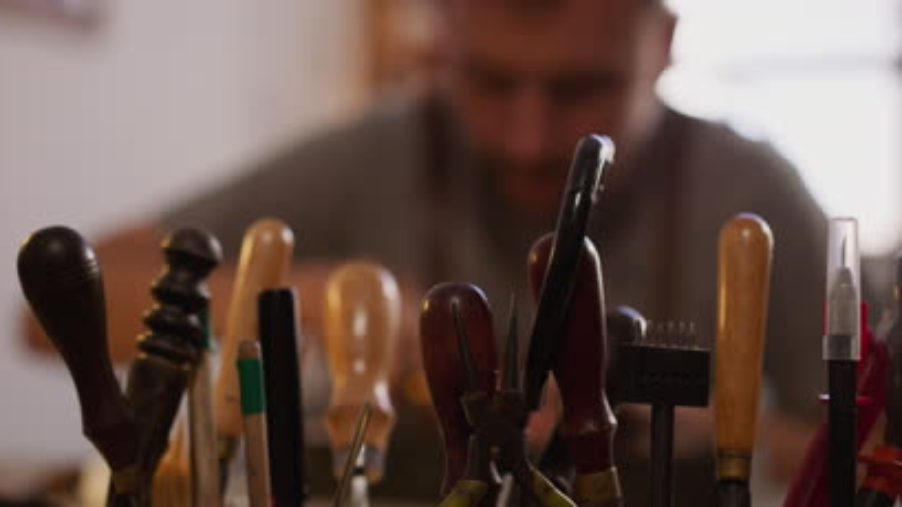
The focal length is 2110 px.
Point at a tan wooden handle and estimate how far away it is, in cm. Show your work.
Pixel: (739, 338)
Opposite edges: (733, 477), (746, 214)
Size in pixels = √((746 − 733)² + (477 − 214)²) = 263 px
Actual size ≈ 10.4 cm
Distance = focal length × actual size / size in pixels = 2110 × 10.4 / 263 = 83.4 cm
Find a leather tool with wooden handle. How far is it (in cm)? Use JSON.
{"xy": [587, 397], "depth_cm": 82.6}
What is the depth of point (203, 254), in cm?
87.0
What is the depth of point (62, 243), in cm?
81.7
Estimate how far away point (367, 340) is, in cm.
94.1
